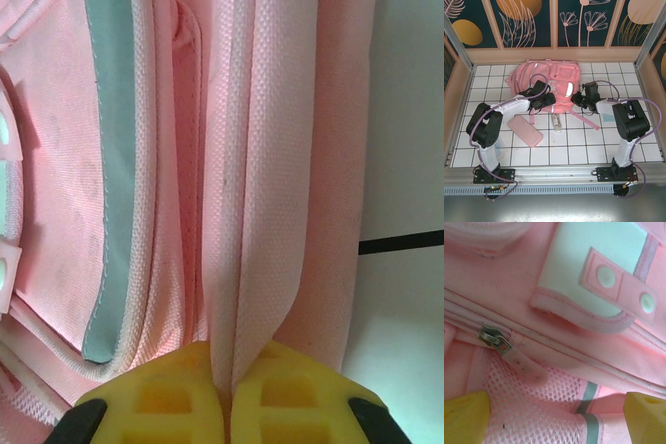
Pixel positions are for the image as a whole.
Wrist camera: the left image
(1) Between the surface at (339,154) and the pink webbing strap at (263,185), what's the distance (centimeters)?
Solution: 3 centimeters.
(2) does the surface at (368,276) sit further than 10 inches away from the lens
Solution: No.
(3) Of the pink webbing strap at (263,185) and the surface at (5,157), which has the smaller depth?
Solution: The pink webbing strap at (263,185).
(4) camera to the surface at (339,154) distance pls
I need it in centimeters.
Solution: 10 centimeters.
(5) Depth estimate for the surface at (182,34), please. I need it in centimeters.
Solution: 10 centimeters.
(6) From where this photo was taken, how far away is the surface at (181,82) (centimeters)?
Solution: 10 centimeters.
